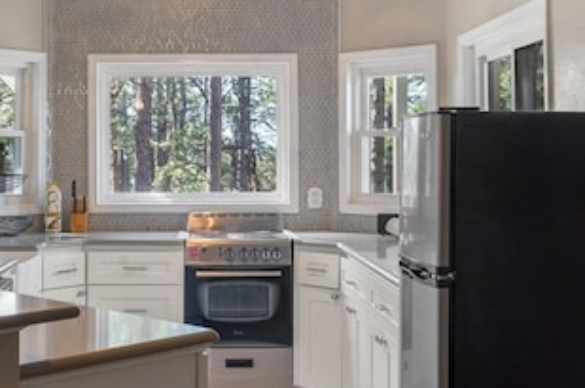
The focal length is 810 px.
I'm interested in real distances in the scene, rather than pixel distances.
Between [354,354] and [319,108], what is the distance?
1.69 metres

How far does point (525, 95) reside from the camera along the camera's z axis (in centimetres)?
385

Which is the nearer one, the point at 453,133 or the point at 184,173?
the point at 453,133

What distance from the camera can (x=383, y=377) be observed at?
11.9ft

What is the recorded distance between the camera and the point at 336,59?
5.18m

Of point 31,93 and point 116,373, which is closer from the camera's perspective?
point 116,373

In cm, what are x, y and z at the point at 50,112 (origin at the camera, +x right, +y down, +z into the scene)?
(-155, -52, 504)

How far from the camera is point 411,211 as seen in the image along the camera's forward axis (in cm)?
276

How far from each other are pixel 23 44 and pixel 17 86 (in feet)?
0.90

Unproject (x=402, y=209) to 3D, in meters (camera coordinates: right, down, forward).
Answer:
(0.38, 0.05, 2.94)

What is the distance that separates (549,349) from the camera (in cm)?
255

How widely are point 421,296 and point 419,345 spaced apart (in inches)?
6.3

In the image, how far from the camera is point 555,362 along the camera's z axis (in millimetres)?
2551

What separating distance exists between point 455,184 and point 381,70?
8.92 ft

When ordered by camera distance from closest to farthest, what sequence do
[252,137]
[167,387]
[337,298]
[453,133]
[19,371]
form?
[19,371], [167,387], [453,133], [337,298], [252,137]

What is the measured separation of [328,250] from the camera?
4.58 metres

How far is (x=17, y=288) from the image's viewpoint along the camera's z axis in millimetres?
3806

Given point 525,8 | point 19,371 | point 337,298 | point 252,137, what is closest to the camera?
point 19,371

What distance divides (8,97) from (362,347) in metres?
2.66

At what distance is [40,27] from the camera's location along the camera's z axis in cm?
495

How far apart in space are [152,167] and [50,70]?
0.91 metres

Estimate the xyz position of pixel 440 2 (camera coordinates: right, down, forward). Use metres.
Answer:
(0.85, -1.11, 4.81)

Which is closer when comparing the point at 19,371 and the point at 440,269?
the point at 19,371
